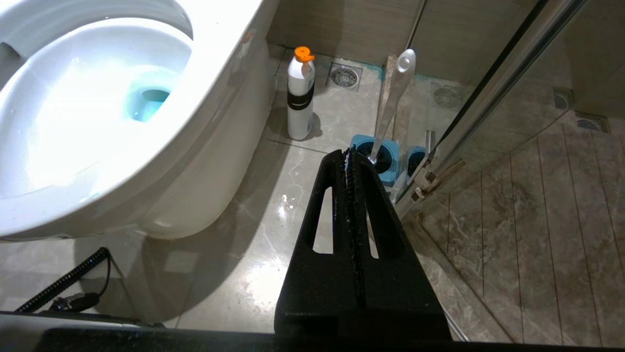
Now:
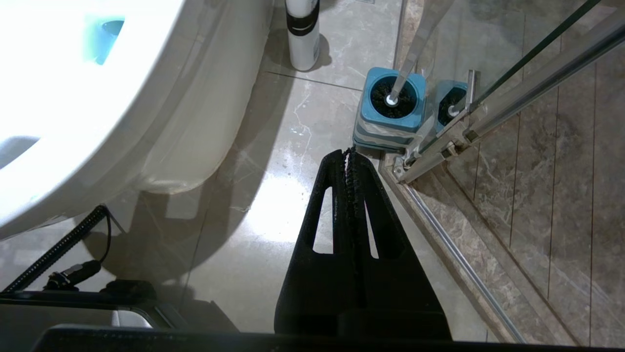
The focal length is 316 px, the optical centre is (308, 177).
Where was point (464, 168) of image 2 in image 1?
[437, 225]
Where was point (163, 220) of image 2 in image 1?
[161, 264]
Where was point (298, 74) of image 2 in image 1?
[293, 142]
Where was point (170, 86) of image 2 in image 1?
[201, 130]
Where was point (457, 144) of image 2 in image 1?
[423, 189]
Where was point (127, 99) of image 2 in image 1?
[173, 132]
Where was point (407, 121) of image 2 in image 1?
[385, 177]
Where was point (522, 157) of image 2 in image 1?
[487, 216]
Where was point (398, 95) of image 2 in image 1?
[376, 155]
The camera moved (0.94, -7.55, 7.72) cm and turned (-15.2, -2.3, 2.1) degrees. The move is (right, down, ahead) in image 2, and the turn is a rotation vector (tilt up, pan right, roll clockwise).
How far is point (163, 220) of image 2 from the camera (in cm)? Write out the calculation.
In image 1: (161, 264)
Lens distortion: small
Corrected for the turn = (161, 264) rotated by (15.2, 2.3, -2.1) degrees = (183, 182)
Disparity in y = 182 - 220 = -38 px
Pixels from centre = 182 - 177 = 5 px
Depth = (focal length * move down - pixels from centre * move ahead) / disparity = (316 * (-7.55) - 5 * 7.72) / (-38) = (-2385.8 - 38.6) / (-38) = -2424.4 / (-38) = 63.8 cm
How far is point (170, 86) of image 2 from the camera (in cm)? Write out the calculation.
In image 1: (201, 130)
Lens distortion: small
Corrected for the turn = (201, 130) rotated by (15.2, 2.3, -2.1) degrees = (204, 44)
Disparity in y = 44 - 86 = -42 px
Pixels from centre = 44 - 177 = -133 px
Depth = (focal length * move down - pixels from centre * move ahead) / disparity = (316 * (-7.55) - (-133) * 7.72) / (-42) = (-2385.8 - (-1026.76)) / (-42) = -1359.04 / (-42) = 32.4 cm
